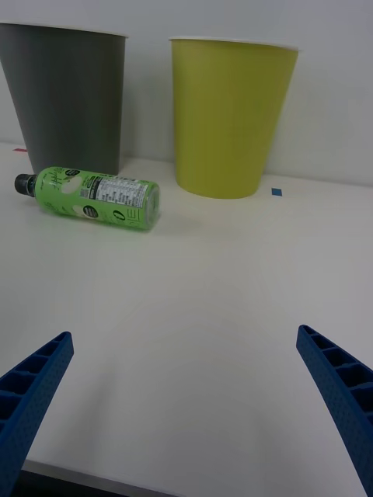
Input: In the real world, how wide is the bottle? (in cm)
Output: 5.9 centimeters
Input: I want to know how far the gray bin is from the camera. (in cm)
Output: 44.7 centimeters
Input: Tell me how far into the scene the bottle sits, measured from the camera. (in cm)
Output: 38.3 centimeters
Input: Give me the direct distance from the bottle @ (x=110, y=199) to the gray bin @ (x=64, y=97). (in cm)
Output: 19.4 centimeters
